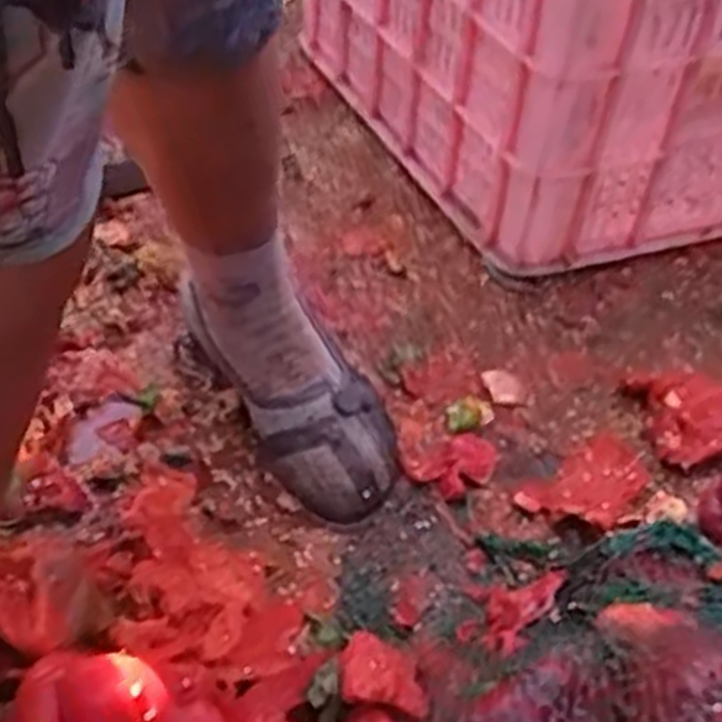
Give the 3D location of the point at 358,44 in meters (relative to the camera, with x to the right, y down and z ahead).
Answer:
(-0.008, -0.314, 1.077)

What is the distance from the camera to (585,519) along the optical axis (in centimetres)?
67.7

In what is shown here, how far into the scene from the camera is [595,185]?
2.858 ft

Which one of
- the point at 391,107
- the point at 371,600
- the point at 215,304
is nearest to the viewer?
the point at 371,600

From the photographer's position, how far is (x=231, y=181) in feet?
1.831

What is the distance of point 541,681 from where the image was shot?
0.433 meters

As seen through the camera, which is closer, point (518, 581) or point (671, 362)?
point (518, 581)

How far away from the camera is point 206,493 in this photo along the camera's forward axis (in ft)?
2.225

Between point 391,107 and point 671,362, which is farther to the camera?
point 391,107

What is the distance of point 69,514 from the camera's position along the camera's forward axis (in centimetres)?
65.1

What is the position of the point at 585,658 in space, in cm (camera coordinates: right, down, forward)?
(9.8, 13.2, 45.0)

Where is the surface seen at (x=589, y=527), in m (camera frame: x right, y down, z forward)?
(0.146, 0.110, 0.673)

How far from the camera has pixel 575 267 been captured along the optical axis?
0.913m

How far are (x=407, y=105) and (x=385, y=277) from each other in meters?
0.208

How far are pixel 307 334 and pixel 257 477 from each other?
0.106 meters

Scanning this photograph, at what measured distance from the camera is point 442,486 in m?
0.701

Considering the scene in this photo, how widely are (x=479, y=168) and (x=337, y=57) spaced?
245 mm

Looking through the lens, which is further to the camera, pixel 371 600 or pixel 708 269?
pixel 708 269

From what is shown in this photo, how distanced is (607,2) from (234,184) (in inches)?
13.27

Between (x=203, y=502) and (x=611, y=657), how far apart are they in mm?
321

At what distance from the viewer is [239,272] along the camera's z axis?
0.672 metres

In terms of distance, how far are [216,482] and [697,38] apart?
46.5cm

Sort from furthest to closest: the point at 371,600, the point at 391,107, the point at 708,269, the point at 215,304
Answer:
the point at 391,107
the point at 708,269
the point at 215,304
the point at 371,600
